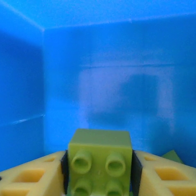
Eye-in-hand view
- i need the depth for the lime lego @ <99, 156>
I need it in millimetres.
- roughly 81 mm
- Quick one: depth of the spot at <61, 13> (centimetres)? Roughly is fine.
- roughly 11 cm
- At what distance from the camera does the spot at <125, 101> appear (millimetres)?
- roughly 125 mm
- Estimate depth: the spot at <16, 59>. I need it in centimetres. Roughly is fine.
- roughly 11 cm
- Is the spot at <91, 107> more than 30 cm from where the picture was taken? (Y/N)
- N
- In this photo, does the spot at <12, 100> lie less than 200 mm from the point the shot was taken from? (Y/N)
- Y
